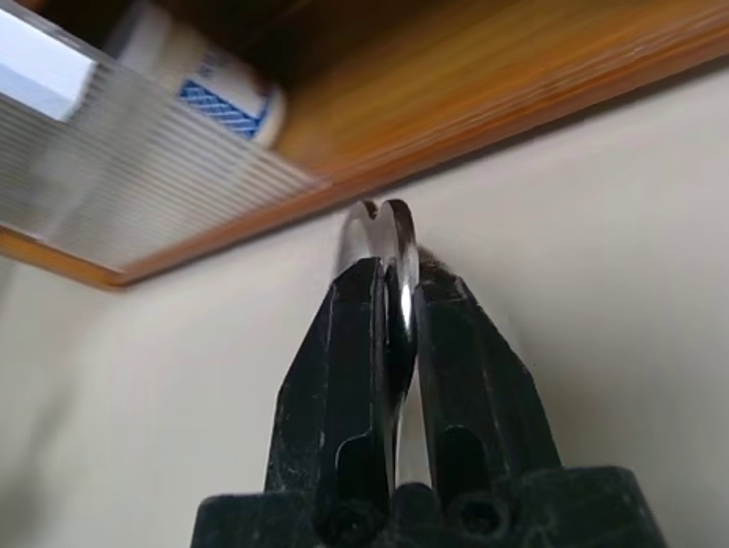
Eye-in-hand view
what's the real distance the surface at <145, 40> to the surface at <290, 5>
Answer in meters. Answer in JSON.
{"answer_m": 0.141}
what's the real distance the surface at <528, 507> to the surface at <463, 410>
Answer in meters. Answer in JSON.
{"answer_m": 0.014}
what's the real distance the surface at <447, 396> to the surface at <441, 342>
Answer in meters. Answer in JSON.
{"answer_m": 0.009}
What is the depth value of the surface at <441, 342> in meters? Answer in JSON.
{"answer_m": 0.082}
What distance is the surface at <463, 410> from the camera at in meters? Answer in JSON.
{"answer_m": 0.074}
